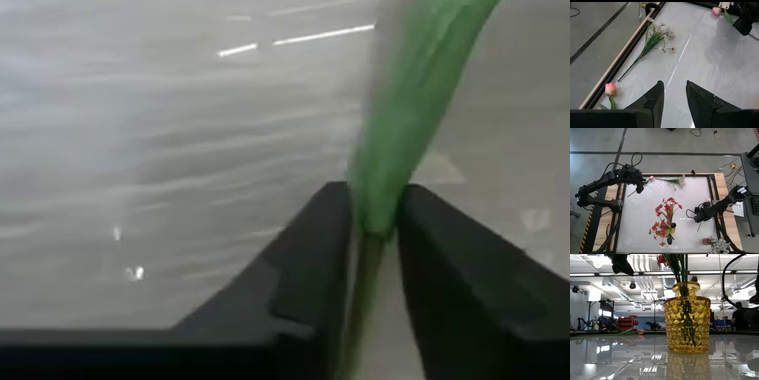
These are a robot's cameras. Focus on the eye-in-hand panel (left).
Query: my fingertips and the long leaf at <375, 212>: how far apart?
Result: 10 mm
